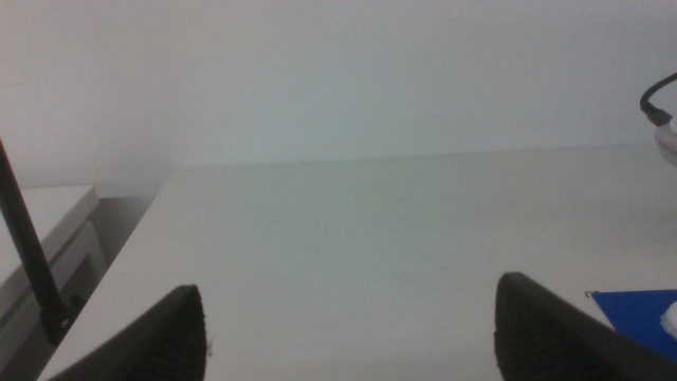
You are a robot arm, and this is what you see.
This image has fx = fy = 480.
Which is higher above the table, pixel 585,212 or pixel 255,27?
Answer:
pixel 255,27
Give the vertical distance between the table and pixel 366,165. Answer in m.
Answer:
about 0.000 meters
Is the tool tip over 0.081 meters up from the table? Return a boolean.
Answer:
true
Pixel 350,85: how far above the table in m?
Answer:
about 0.107 meters
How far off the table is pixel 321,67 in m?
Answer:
about 0.132 meters
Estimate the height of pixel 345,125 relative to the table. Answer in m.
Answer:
about 0.055 meters
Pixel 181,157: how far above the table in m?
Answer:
about 0.024 meters
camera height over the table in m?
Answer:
about 0.250 meters
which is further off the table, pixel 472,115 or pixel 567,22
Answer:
pixel 567,22
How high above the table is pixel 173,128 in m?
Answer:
about 0.065 meters
